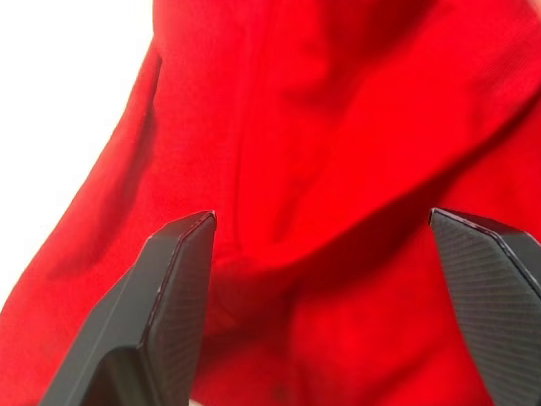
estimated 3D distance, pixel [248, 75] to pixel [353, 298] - 86 mm
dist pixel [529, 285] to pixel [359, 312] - 57 mm
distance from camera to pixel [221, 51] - 148 mm
